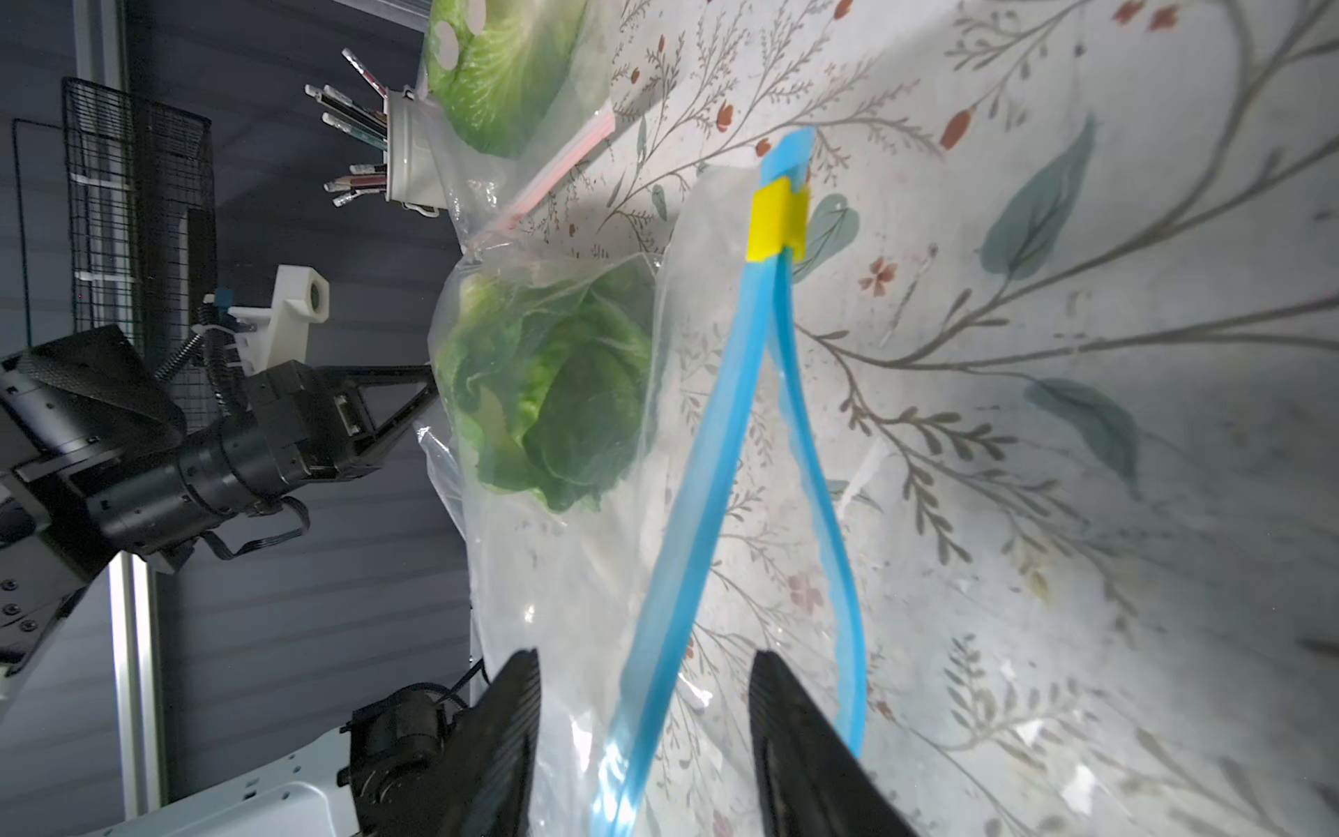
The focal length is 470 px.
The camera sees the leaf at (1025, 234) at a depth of 10.9 cm.
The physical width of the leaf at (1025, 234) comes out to 1.1 cm.
